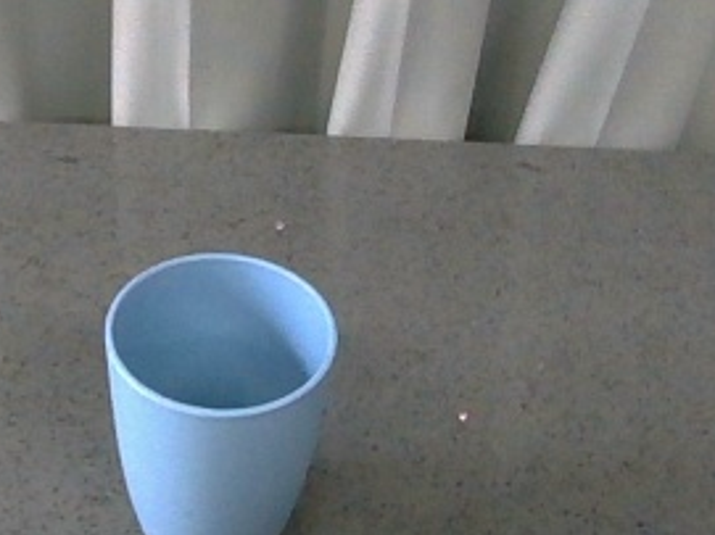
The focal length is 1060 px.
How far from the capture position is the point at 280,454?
1.146 ft

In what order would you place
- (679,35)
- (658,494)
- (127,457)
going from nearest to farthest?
(127,457) < (658,494) < (679,35)

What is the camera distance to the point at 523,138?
0.67 m

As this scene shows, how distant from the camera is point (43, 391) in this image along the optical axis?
1.515ft

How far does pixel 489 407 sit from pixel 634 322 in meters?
0.10

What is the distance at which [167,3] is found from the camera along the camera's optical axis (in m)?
0.58

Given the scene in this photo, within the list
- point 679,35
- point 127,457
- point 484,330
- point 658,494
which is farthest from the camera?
point 679,35

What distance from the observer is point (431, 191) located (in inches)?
24.37

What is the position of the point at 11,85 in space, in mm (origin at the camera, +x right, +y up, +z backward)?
(-214, 112, -625)

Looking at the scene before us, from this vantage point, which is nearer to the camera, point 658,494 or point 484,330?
point 658,494

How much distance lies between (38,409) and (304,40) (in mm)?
296

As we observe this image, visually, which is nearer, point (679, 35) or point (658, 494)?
point (658, 494)

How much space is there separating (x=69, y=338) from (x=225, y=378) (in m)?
0.11

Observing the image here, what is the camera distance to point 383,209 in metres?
0.60

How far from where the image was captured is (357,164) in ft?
2.07

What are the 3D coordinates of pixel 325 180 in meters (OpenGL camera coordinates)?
(-0.019, 0.051, -0.616)

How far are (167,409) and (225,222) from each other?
259 millimetres

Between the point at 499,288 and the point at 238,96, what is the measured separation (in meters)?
0.20

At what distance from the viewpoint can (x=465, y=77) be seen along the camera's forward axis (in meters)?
0.64

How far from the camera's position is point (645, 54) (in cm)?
63.1

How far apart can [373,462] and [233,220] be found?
0.583 feet

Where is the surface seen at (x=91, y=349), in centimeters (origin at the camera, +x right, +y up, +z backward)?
(-12.4, -3.8, -48.6)
